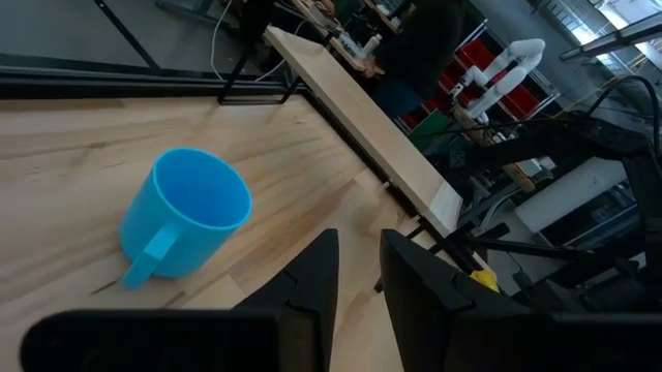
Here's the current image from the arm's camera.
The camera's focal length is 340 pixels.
3D dist pixel [161, 140] to pixel [621, 215] = 529.1 cm
pixel [632, 59] ↔ pixel [517, 61] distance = 228.5 cm
farther target (pixel [40, 100], pixel [632, 59]) = pixel [632, 59]
depth to pixel [22, 326] = 21.3 cm
pixel [517, 61] vs pixel [87, 74] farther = pixel [517, 61]
spatial distance pixel [87, 74] to pixel [40, 100] = 5.9 cm
pixel [161, 140] distance to camera = 40.3 cm
distance from camera to pixel [621, 215] = 409.9 cm
